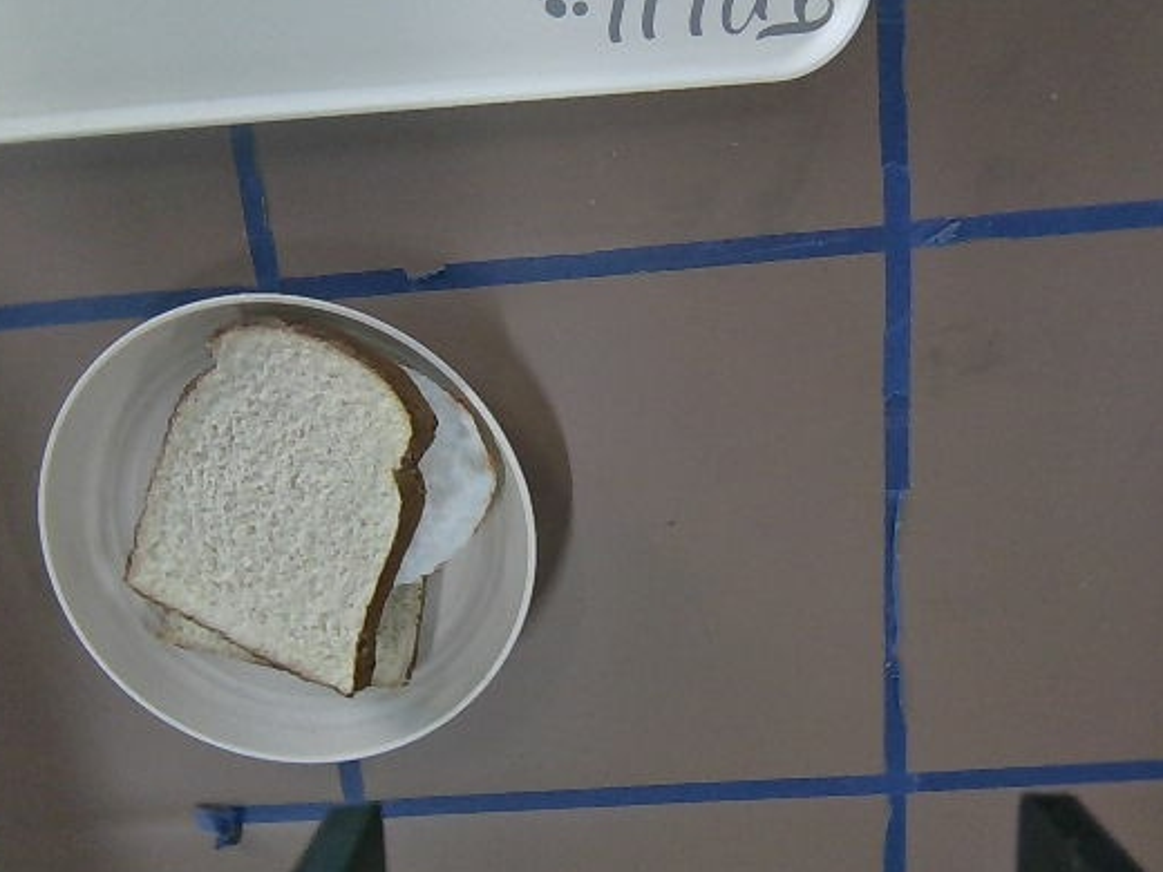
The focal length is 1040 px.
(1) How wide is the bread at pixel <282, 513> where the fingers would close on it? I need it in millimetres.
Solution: Somewhere near 102 mm.
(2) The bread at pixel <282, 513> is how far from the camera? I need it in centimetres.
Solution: It's about 38.9 cm away.
